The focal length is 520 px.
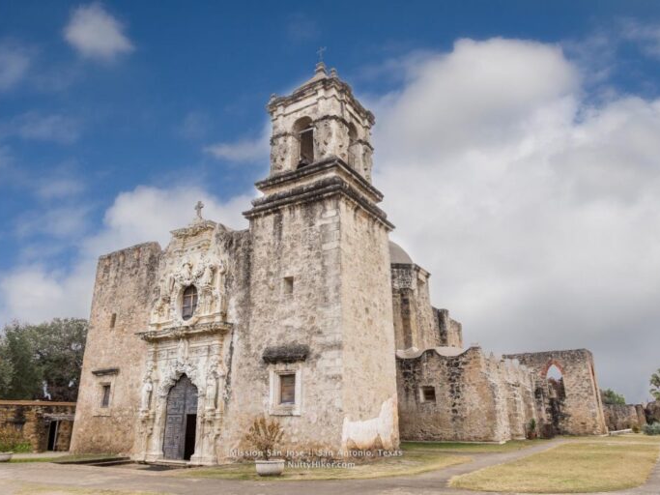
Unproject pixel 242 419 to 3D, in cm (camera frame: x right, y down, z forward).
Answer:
(-251, 489, 1471)

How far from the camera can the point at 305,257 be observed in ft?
49.6

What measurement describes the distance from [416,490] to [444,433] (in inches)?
471

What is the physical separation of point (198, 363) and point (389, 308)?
6338 mm

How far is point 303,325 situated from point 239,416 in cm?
327

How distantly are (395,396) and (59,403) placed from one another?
14.5 meters

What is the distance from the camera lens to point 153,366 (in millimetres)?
16972

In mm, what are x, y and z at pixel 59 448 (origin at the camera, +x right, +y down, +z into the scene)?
(-10981, 8136, 20739)

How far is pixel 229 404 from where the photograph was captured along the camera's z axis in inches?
594

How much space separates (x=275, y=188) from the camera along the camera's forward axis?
1697cm

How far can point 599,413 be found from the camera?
30025 millimetres

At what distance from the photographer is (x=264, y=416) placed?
14.3m

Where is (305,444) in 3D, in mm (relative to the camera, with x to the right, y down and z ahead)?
(-624, 5044, 13285)

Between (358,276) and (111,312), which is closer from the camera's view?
(358,276)

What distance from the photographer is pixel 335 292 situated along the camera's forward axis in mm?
14236

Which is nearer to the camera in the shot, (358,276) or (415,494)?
(415,494)

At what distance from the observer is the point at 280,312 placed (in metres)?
15.0

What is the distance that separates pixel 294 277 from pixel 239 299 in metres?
2.18

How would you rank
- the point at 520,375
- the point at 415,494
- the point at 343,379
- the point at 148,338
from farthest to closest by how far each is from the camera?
1. the point at 520,375
2. the point at 148,338
3. the point at 343,379
4. the point at 415,494

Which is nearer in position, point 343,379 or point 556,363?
point 343,379

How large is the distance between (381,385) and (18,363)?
985 inches

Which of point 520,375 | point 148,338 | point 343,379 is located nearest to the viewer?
point 343,379

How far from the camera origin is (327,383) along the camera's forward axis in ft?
44.2
